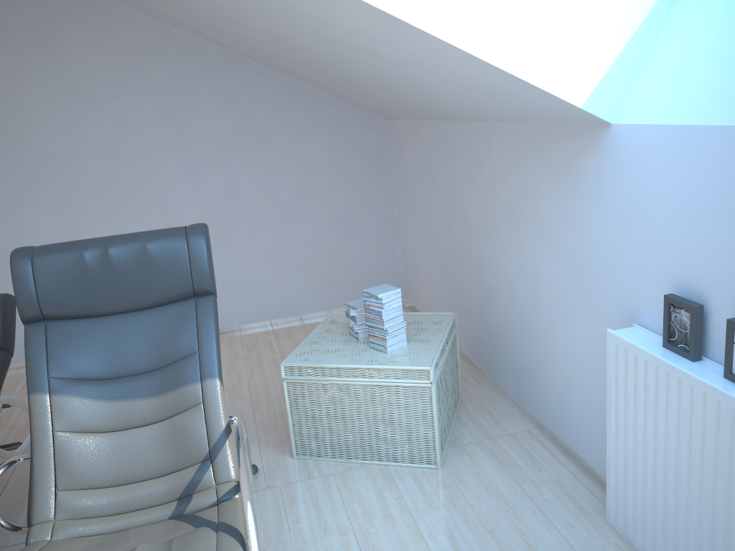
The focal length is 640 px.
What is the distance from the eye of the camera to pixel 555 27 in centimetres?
213

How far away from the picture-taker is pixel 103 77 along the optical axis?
4431 millimetres

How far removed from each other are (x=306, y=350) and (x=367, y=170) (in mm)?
2252

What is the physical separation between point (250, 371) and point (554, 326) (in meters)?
2.17

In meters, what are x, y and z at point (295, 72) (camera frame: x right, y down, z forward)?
(-0.49, -1.39, 4.34)

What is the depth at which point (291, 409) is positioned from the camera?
122 inches

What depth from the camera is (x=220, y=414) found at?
7.65 feet

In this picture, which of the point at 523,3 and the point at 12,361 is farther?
the point at 12,361

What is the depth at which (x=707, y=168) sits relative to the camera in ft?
6.10

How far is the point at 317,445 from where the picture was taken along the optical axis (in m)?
3.11

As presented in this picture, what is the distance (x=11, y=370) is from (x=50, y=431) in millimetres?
2917

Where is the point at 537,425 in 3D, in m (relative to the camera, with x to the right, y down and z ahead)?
(0.86, 0.76, 3.23)

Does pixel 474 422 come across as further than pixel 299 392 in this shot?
Yes

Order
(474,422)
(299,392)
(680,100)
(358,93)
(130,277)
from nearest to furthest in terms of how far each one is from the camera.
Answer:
(680,100) → (130,277) → (299,392) → (474,422) → (358,93)

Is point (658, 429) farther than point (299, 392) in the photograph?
No

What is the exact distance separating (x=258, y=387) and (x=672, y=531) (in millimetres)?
2552

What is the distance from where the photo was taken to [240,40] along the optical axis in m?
3.87

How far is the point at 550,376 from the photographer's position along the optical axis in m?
3.02

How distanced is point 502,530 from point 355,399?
860 millimetres

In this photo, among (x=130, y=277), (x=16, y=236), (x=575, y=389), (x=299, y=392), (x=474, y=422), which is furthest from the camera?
(x=16, y=236)

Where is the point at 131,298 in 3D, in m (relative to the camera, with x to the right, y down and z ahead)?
(-0.92, 0.09, 2.48)

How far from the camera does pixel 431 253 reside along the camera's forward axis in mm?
4498

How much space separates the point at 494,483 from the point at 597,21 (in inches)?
74.6
